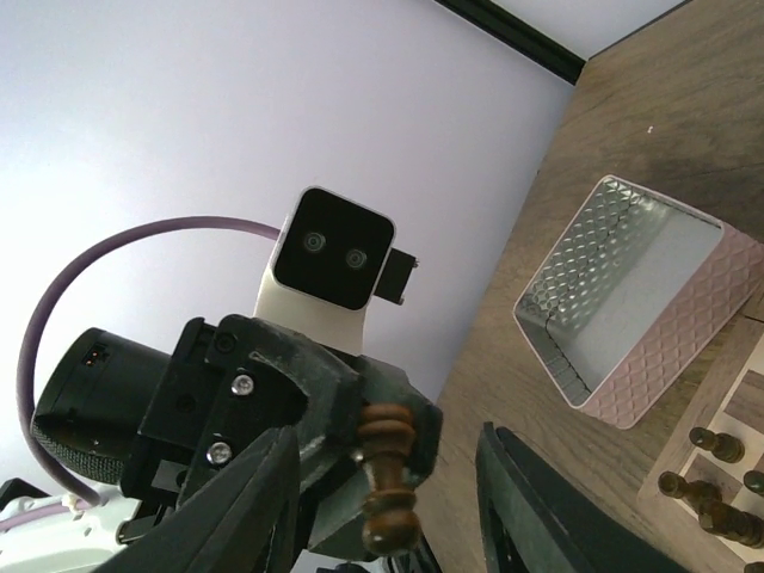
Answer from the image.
**How far in front of the end effector tip, along its axis, is the board at [728, 402]?
Options: 103 millimeters | 232 millimeters | 69 millimeters | 155 millimeters**
155 millimeters

**Tell me the along-axis distance from the gripper's tips to the dark brown pawn at [725, 447].
Options: 86 millimeters | 130 millimeters**
130 millimeters

**do i go right to grab the board at [728, 402]?
Options: Yes | No**
Yes

